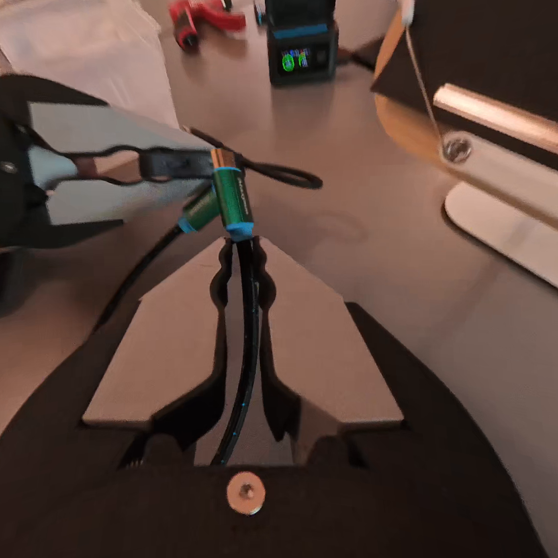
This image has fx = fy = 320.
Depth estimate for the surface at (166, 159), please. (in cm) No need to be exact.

approx. 18 cm

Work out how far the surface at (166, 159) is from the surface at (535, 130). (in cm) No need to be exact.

approx. 17 cm

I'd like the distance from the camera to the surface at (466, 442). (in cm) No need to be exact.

approx. 7 cm

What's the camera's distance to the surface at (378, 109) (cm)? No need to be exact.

approx. 20 cm

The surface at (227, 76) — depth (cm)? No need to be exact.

approx. 41 cm

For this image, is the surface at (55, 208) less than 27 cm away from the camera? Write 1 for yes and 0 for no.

1

